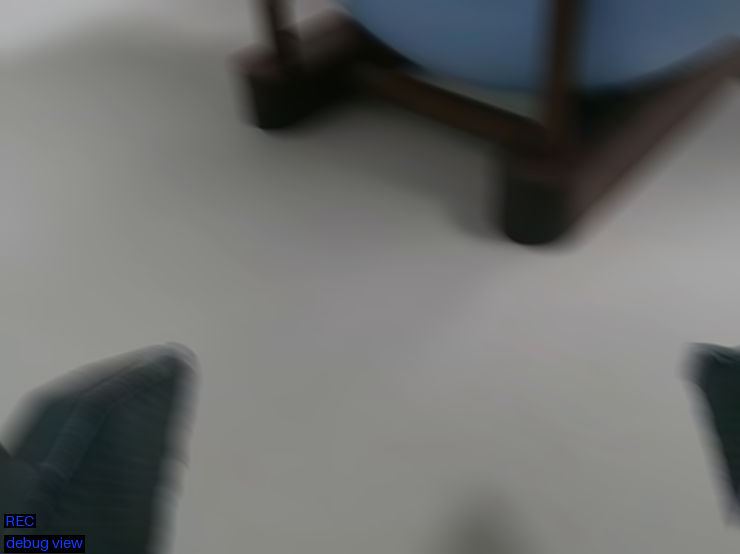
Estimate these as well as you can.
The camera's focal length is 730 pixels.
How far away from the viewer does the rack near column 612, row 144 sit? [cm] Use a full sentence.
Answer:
The camera sees the rack near column 612, row 144 at a depth of 19.3 cm.
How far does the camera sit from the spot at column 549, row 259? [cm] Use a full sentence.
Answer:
In camera coordinates, the spot at column 549, row 259 has a depth of 19.7 cm.
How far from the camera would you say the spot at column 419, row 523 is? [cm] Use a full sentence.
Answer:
The estimated depth of the spot at column 419, row 523 from the camera is 13.3 cm.
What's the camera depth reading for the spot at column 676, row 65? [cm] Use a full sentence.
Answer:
The camera sees the spot at column 676, row 65 at a depth of 20.0 cm.
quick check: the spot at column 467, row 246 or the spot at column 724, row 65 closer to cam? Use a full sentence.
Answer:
Looking at the spot at column 467, row 246 and the spot at column 724, row 65, what sits nearer the lens is the spot at column 467, row 246.
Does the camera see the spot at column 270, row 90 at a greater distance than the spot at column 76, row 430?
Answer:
yep
